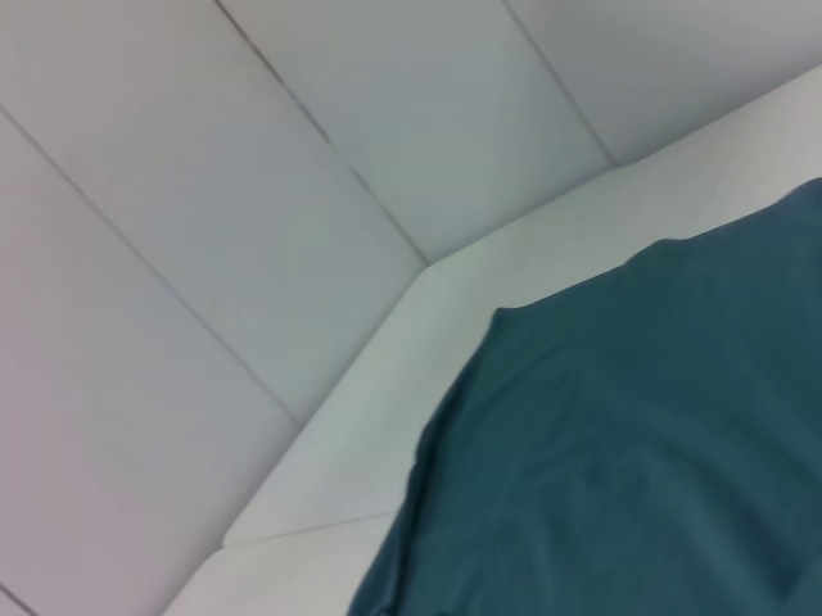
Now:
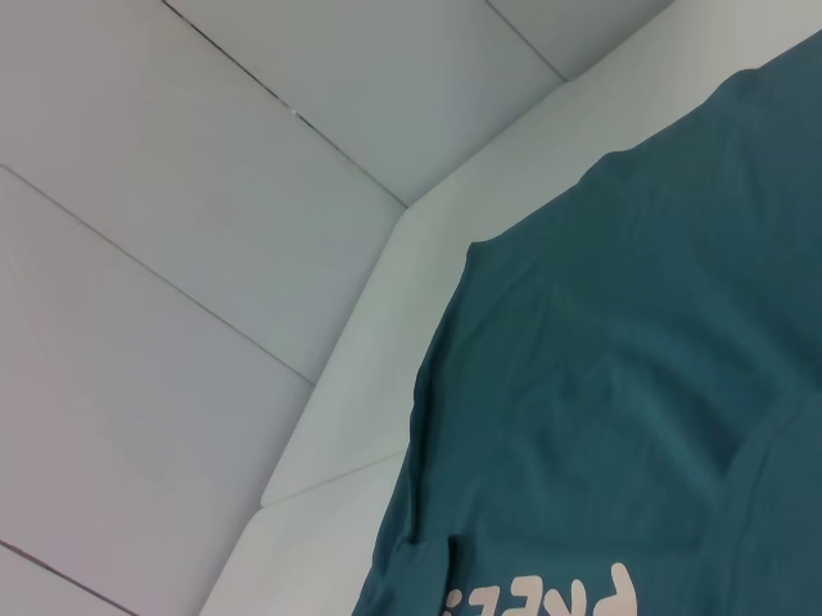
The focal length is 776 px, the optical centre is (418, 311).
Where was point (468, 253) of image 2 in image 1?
[493, 317]
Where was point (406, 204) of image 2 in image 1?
[429, 261]
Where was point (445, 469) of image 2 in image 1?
[439, 537]
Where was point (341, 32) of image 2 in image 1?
[401, 79]
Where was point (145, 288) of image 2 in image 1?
[152, 292]
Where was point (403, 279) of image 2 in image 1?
[417, 333]
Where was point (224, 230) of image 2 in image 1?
[244, 250]
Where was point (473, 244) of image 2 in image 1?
[499, 309]
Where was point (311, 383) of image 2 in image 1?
[299, 425]
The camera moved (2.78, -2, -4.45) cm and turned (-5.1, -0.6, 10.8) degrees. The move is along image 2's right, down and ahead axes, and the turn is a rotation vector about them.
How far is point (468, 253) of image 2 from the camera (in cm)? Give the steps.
In image 1: (493, 317)
Lens distortion: small
Without the rotation = (493, 317) rotated by (5.1, 0.6, -10.8) degrees = (495, 233)
Shift in x = 495 - 468 = 27 px
Pixels from centre = 495 - 418 = 77 px
Depth = (focal length · move right - pixels from centre · move ahead) / shift = (776 · 2.78 - 77 · (-4.45)) / 27 = (2157.28 - (-342.65)) / 27 = 2499.93 / 27 = 92.6 cm
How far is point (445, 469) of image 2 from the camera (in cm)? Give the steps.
In image 1: (439, 537)
Lens distortion: small
Without the rotation = (439, 537) rotated by (5.1, 0.6, -10.8) degrees = (481, 456)
Shift in x = 481 - 445 = 36 px
Pixels from centre = 481 - 418 = 63 px
Depth = (focal length · move right - pixels from centre · move ahead) / shift = (776 · 2.78 - 63 · (-4.45)) / 36 = (2157.28 - (-280.35)) / 36 = 2437.63 / 36 = 67.7 cm
